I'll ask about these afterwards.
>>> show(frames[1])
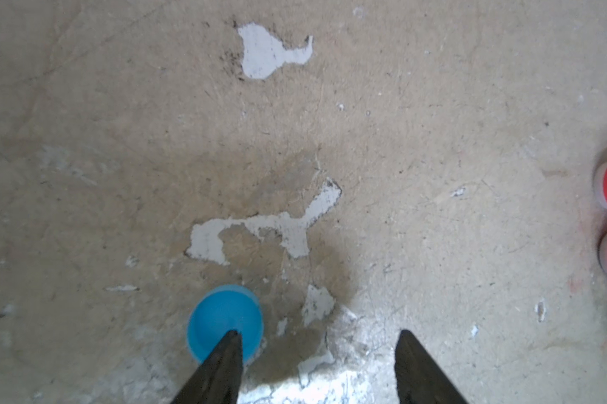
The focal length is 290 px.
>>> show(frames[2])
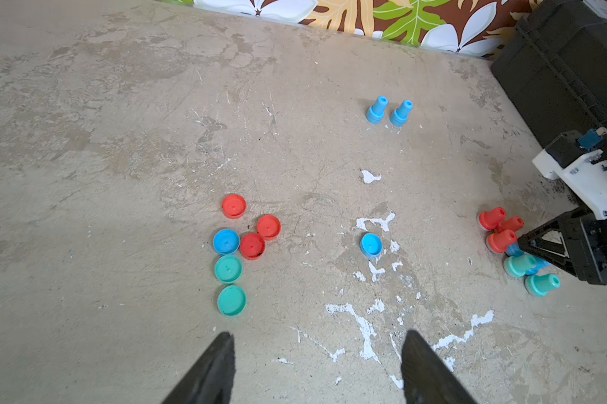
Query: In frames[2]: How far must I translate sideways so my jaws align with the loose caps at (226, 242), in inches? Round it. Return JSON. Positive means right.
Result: {"right_in": -4}
